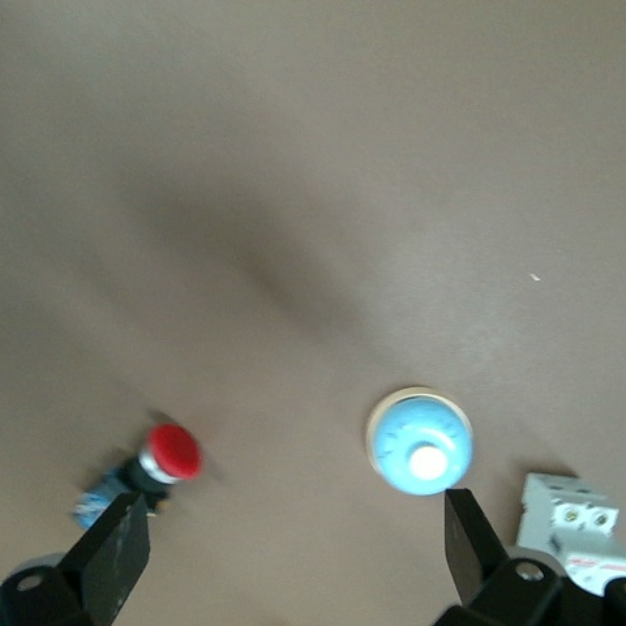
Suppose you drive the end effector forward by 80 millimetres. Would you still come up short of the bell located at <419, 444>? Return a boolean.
true
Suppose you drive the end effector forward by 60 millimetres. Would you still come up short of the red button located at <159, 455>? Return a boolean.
true
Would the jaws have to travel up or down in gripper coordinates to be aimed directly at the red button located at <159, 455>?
You'd move down.
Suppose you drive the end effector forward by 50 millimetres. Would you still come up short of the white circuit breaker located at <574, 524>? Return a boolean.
true
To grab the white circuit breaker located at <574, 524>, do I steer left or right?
right
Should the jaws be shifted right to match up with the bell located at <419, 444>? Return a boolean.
true
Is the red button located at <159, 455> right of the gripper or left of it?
Pretty sure it's left.
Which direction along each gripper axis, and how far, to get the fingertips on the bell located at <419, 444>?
Move the gripper 62 millimetres right, 26 millimetres down and 115 millimetres forward.
